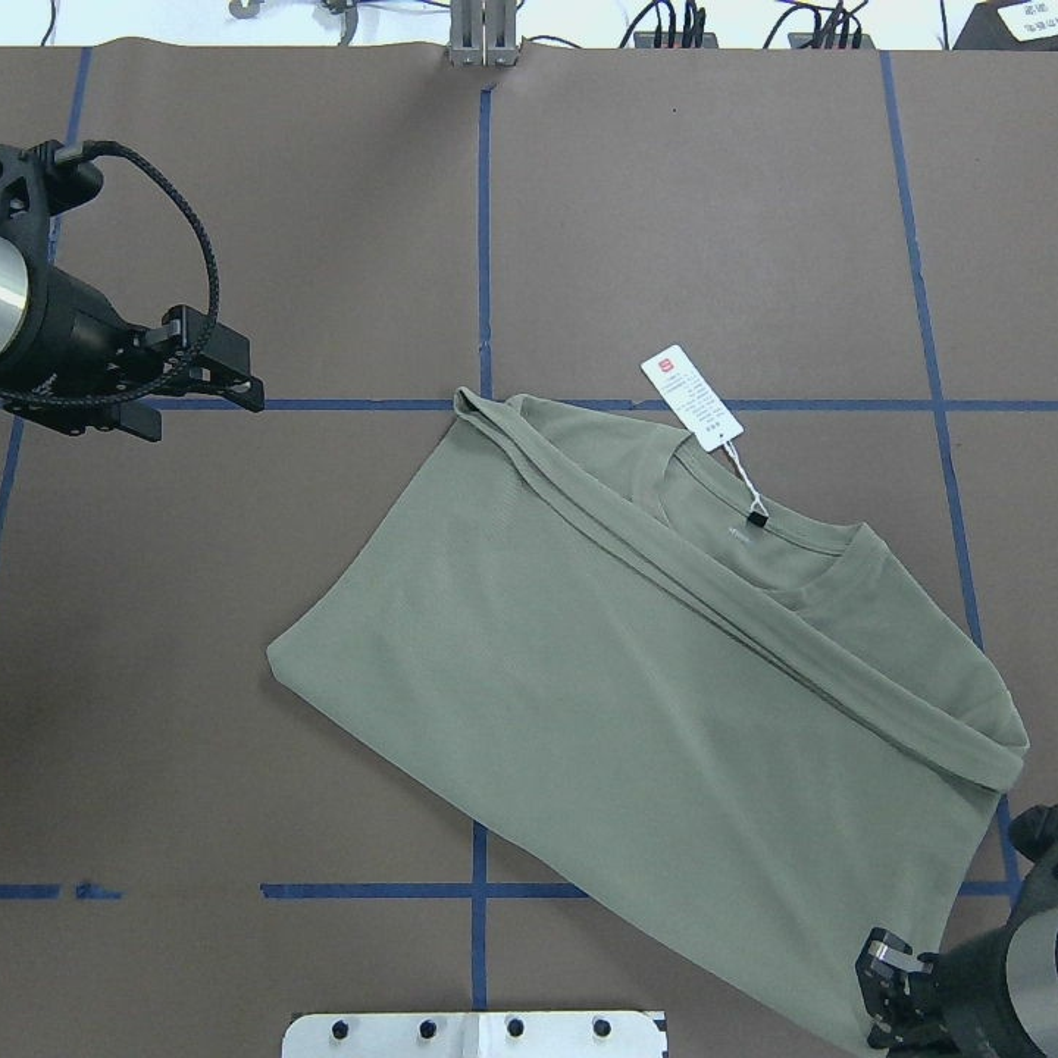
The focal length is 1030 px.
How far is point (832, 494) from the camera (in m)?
0.87
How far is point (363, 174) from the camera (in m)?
0.98
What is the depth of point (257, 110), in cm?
101.7
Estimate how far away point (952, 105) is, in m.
1.02
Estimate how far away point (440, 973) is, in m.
0.74
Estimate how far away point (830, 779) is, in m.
0.78
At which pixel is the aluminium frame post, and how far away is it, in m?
(481, 33), 0.991 m
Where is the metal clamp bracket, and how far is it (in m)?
(347, 11), 1.190 m
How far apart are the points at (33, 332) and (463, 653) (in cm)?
40.2
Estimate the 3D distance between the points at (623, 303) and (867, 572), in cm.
32.0
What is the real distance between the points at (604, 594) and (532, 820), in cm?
18.7
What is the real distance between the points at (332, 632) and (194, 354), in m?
0.29
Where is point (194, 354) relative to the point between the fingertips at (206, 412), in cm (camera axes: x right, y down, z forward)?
2.6, -2.0, -11.0
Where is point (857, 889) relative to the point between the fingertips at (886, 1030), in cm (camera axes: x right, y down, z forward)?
1.6, -5.4, 10.2
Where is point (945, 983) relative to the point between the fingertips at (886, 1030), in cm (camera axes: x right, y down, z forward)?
-1.1, -8.0, -11.3
